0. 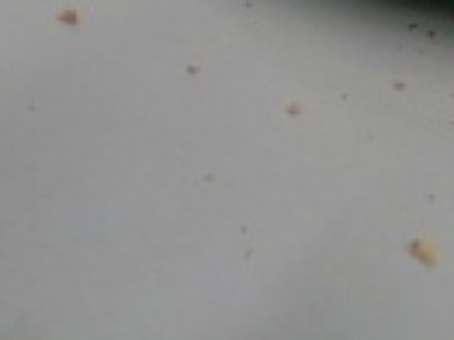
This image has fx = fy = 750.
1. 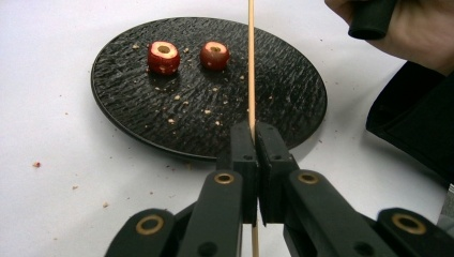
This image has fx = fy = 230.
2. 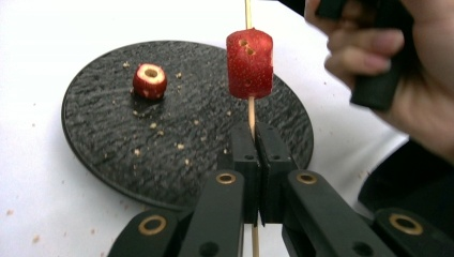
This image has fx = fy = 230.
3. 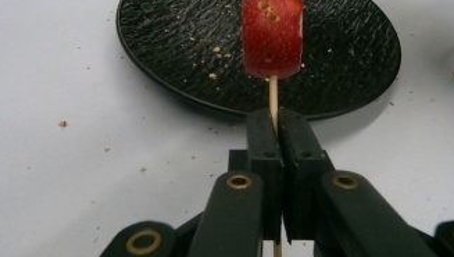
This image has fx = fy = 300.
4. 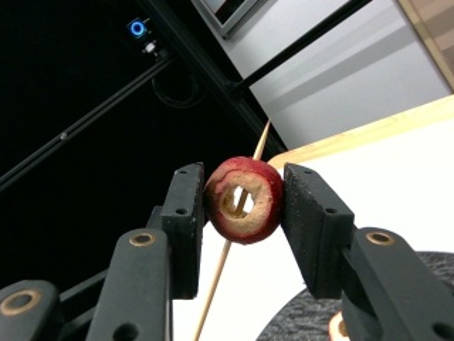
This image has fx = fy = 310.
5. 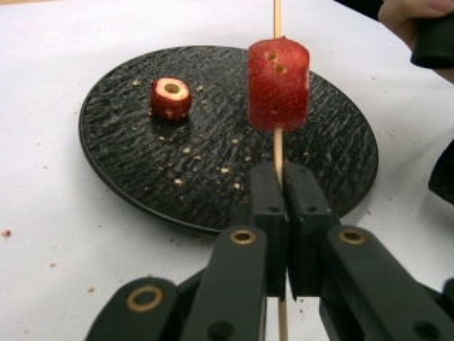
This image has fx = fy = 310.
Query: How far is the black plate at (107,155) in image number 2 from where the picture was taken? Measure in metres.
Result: 0.150 meters
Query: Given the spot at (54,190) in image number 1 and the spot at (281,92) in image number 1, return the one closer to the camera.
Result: the spot at (54,190) in image number 1
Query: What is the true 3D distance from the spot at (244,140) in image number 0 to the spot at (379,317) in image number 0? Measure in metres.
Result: 0.045 meters
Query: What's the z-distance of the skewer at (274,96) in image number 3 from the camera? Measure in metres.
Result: 0.102 meters
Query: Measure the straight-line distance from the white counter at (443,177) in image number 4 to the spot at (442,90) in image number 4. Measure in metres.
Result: 1.339 meters
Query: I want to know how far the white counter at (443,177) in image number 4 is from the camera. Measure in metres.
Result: 0.272 meters
